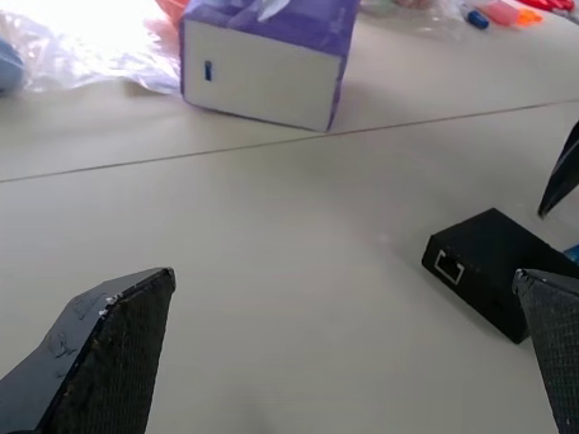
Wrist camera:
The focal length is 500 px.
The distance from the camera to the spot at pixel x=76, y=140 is 0.286 meters.
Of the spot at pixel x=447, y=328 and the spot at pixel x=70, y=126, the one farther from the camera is the spot at pixel x=70, y=126.
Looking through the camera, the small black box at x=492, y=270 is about 0.207 meters away.
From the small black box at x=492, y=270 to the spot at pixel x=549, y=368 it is 0.125 meters.
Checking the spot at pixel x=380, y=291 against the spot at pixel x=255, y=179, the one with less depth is the spot at pixel x=380, y=291.
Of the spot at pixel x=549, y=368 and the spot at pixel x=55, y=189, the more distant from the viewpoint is the spot at pixel x=55, y=189.
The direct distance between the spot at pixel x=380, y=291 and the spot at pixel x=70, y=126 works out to 0.204 meters.
